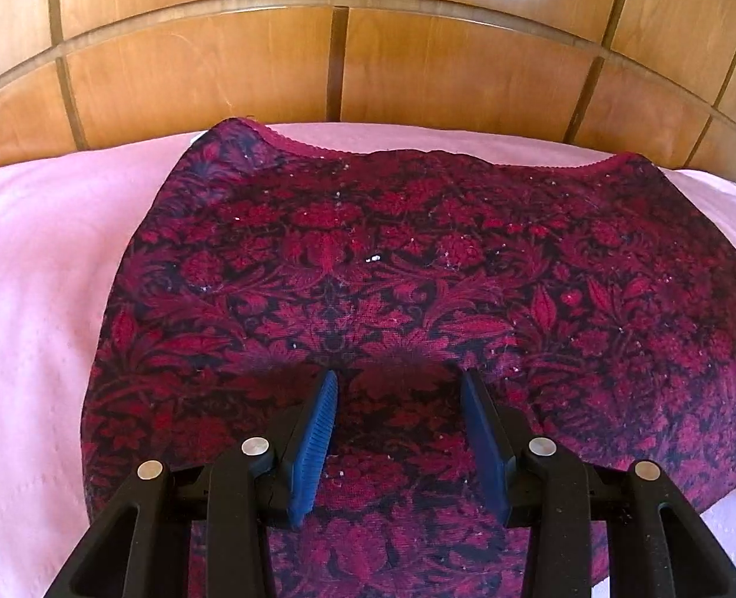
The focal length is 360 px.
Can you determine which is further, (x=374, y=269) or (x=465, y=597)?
(x=374, y=269)

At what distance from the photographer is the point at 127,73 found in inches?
12.31

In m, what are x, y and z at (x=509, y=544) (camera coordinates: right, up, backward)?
(0.041, -0.076, -0.086)

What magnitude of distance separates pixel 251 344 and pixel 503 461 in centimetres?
8.6

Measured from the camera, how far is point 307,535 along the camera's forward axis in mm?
87

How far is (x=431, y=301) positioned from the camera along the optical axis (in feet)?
0.422

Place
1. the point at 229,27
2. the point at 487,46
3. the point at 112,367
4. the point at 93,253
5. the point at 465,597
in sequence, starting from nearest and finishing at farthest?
1. the point at 465,597
2. the point at 112,367
3. the point at 93,253
4. the point at 229,27
5. the point at 487,46

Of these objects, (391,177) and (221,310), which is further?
(391,177)

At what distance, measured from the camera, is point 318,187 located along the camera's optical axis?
0.171m

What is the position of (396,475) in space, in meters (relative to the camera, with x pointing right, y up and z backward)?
(0.007, -0.052, -0.097)

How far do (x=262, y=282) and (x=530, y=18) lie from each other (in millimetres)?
478

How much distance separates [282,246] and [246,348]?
46mm

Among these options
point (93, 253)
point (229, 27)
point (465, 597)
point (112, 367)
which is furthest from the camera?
point (229, 27)

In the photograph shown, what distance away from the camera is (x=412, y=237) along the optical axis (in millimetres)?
147

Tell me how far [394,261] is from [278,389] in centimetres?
6.5

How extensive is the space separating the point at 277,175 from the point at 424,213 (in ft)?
0.280

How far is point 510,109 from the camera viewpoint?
0.446 meters

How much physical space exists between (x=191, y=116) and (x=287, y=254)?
388 millimetres

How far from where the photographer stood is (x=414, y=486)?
96 mm

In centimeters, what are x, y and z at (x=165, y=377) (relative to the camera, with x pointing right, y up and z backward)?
(-6.9, -2.6, -10.6)

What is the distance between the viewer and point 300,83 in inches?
15.19

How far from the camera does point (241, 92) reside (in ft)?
1.247

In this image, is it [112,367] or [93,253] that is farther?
[93,253]
